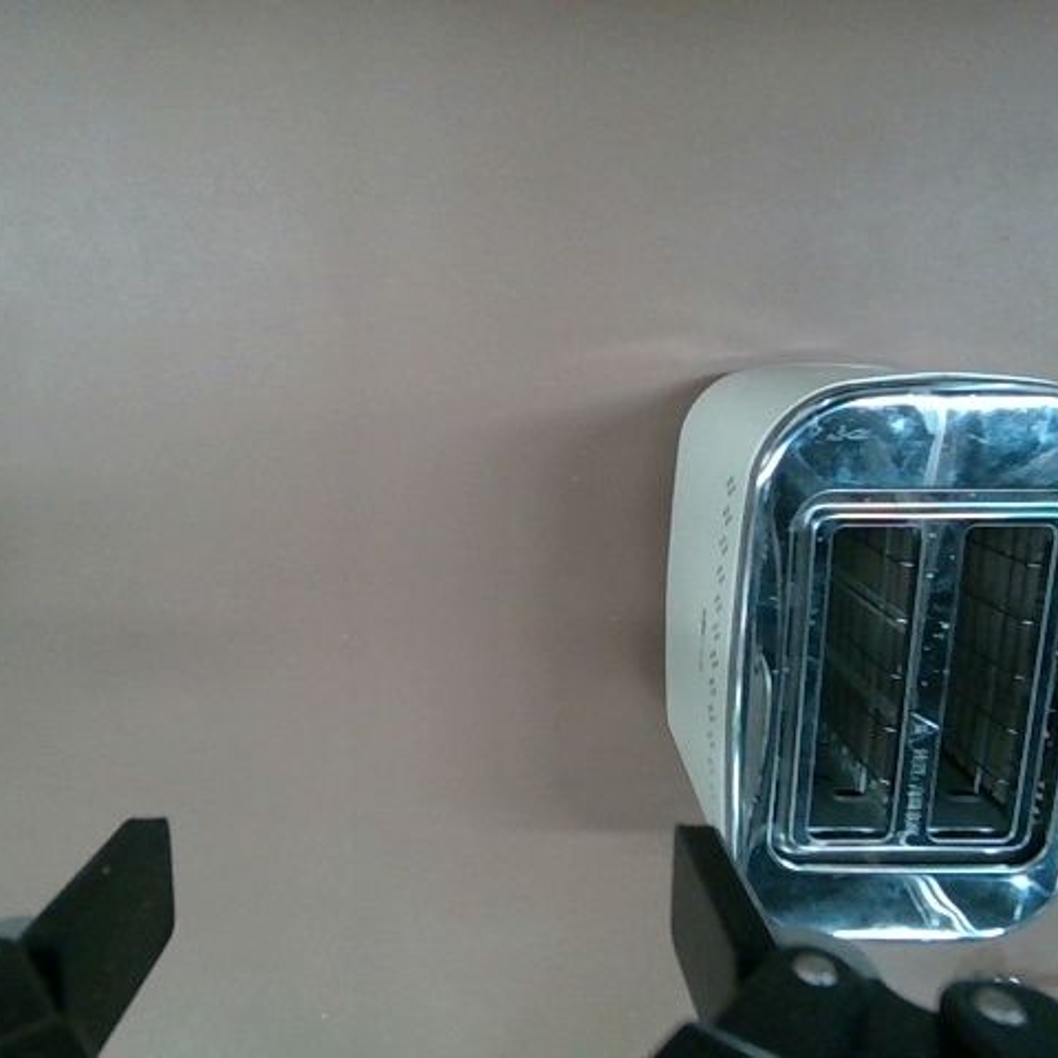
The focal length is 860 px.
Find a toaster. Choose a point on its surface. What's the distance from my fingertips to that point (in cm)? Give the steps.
Where the fingertips would meet: at (430, 844), depth: about 16.4 cm
Toaster: at (900, 545), depth: about 34.8 cm
Forward = object depth - fingertip depth = 34.8 - 16.4 = 18.4 cm
Right of the fingertips: about 18.1 cm
Down from the fingertips: about -5.5 cm
Straight-line distance = sqrt(forward^2 + right^2 + down^2) = sqrt(18.4^2 + 18.1^2 + (-5.5)^2) = 26.4 cm
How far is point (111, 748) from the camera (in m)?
0.561
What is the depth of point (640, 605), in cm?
52.9
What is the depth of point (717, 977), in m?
0.119
